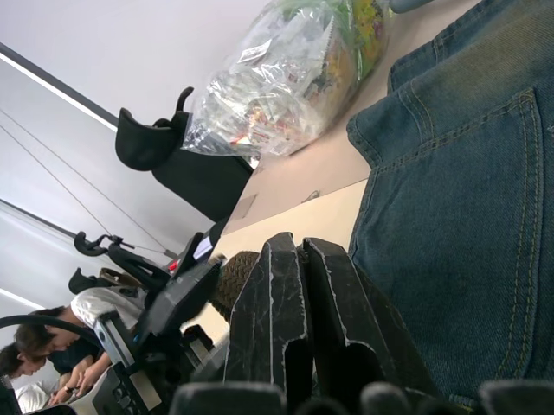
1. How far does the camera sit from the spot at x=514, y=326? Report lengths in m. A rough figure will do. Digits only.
0.16
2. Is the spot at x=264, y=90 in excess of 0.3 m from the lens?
yes
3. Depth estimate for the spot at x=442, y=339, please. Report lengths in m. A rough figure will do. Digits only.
0.18
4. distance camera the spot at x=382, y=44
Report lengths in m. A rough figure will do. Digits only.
0.47
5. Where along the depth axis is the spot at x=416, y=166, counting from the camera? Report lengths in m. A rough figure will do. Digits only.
0.28
